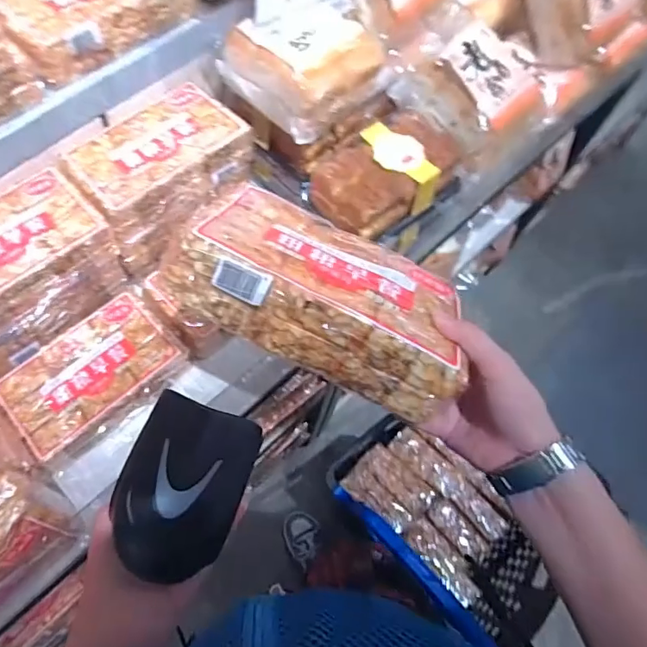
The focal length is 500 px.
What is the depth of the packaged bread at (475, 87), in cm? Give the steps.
Opposite edges: (389, 88), (543, 110)
Actual size ~ 22.4 cm
Size in the image = sqrt((543 - 389)**2 + (110 - 88)**2) = 156 px
Depth = focal length * actual size / size in the image = 500 * 22.4 / 156 = 71.8 cm
